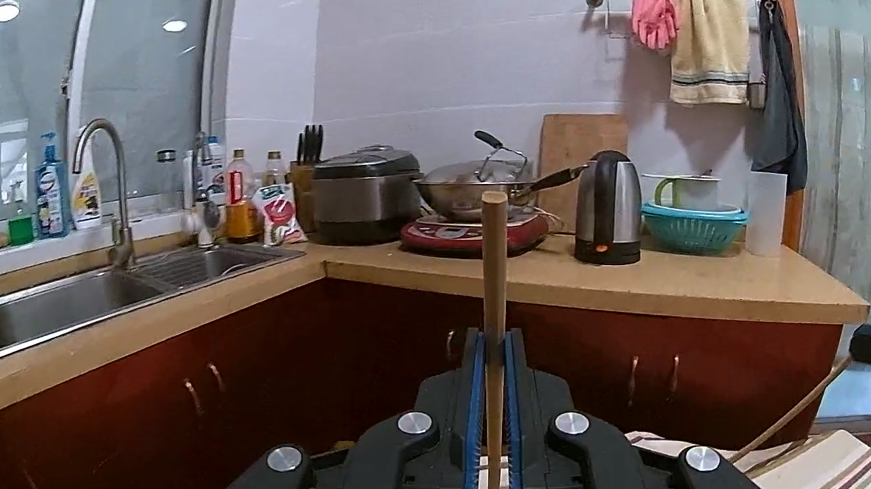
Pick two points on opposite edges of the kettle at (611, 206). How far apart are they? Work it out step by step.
True size ≈ 13.6 cm
Edges: (576, 206), (641, 207)
Size in pixels = sqrt((641 - 576)^2 + (207 - 206)^2) = 65 px
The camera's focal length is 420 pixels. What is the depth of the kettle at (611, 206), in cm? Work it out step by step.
Depth = focal length * true size / size in pixels = 420 * 13.6 / 65 = 87.9 cm
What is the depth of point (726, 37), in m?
0.92
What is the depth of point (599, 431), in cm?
7.3
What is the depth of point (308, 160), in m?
1.17
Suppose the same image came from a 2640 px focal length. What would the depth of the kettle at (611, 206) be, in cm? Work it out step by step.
Depth = focal length * true size / size in pixels = 2640 * 13.6 / 65 = 552.4 cm
